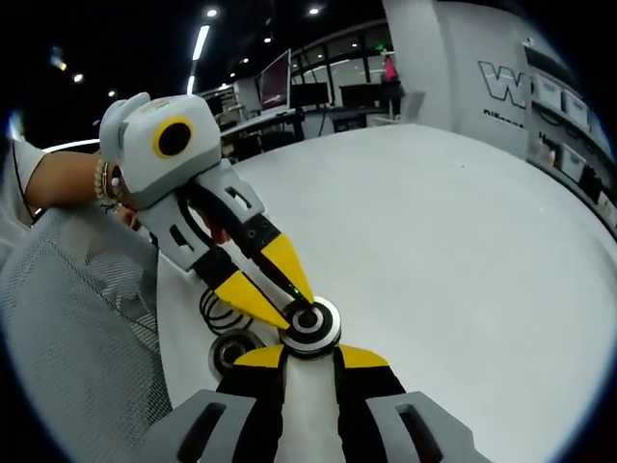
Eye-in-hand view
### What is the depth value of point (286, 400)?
Depth: 10 cm.

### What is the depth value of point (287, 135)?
Depth: 213 cm.

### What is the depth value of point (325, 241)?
Depth: 21 cm.

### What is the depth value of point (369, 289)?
Depth: 16 cm.

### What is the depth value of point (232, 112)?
Depth: 327 cm.

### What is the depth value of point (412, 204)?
Depth: 25 cm.

